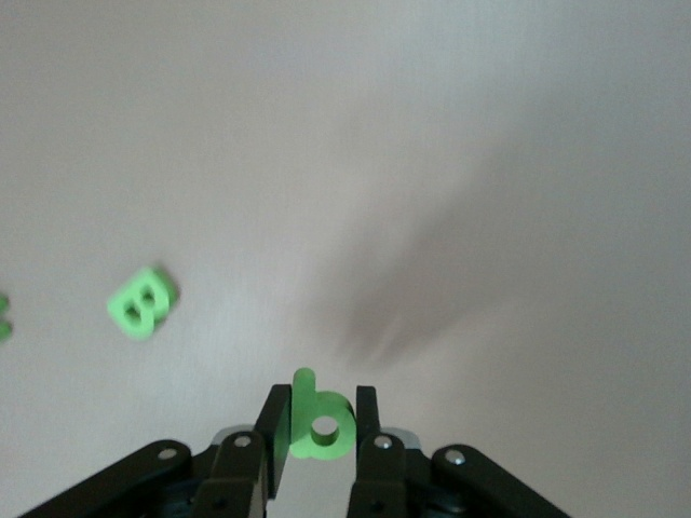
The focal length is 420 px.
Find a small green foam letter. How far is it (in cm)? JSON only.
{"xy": [313, 405], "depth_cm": 14.6}
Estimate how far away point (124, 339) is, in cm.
21.0
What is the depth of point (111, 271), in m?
0.206
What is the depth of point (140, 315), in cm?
20.8
